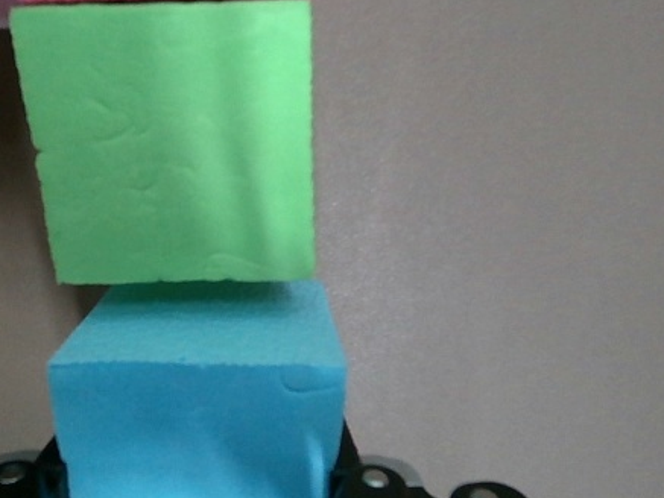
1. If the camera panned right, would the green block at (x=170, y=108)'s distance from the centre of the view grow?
Yes.
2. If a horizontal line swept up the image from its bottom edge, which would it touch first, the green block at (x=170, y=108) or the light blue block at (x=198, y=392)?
The light blue block.
